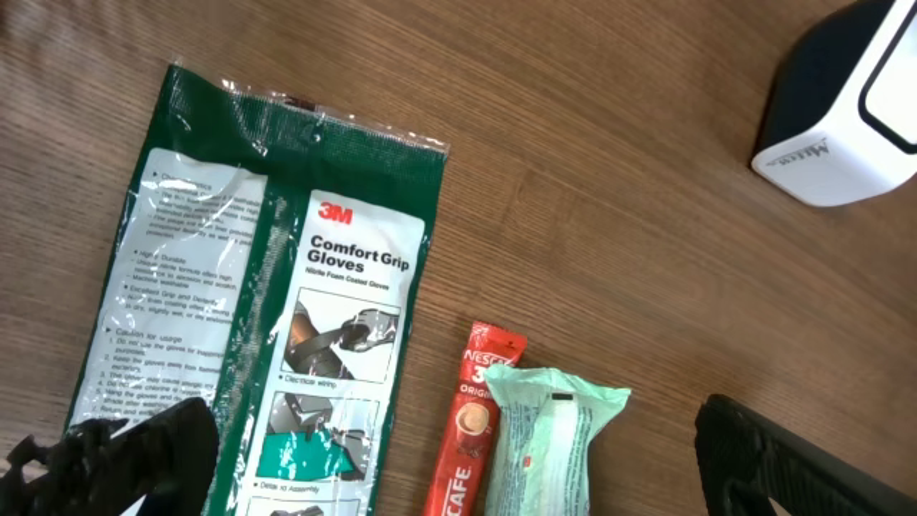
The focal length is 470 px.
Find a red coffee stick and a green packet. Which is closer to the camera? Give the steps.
Red coffee stick: pixel (495, 344), depth: about 25.1 cm
Green packet: pixel (275, 230), depth: about 21.2 cm
Depths: 21.2 < 25.1
Closer to the camera: green packet
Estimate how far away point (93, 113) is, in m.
0.20
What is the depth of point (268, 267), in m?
0.21
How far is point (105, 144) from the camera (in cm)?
20.3
